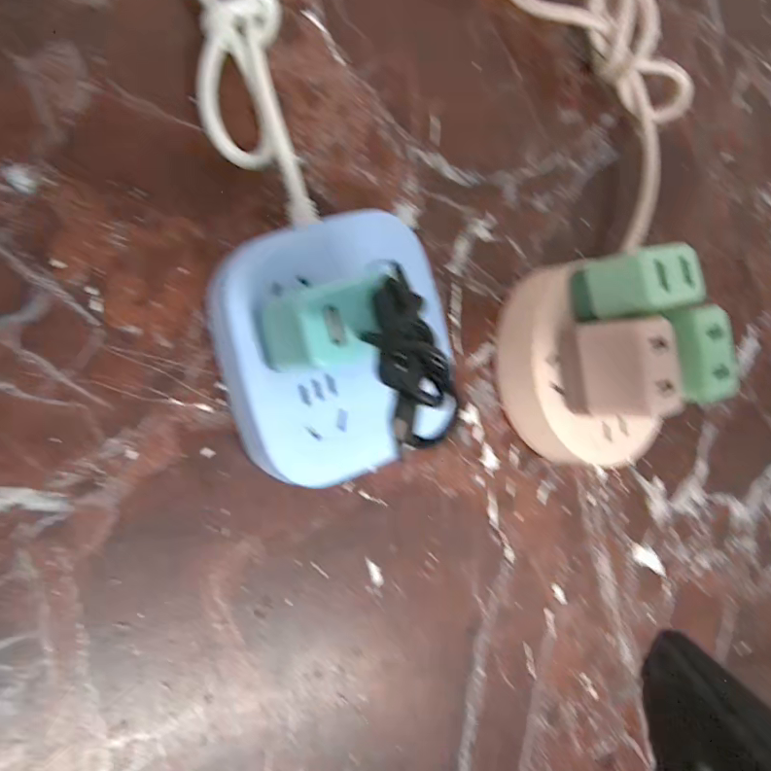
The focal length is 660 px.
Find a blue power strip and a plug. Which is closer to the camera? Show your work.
Blue power strip: at (314, 417), depth ~ 26.2 cm
Plug: at (618, 357), depth ~ 29.6 cm
Depths: 26.2 < 29.6
Answer: blue power strip
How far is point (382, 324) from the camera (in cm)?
20.4
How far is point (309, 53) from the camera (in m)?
0.313
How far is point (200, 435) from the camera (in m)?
0.271
